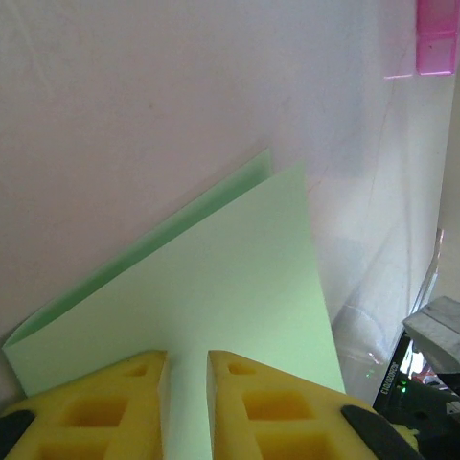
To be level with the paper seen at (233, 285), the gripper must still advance 3 cm.
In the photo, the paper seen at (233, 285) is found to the right of the gripper.
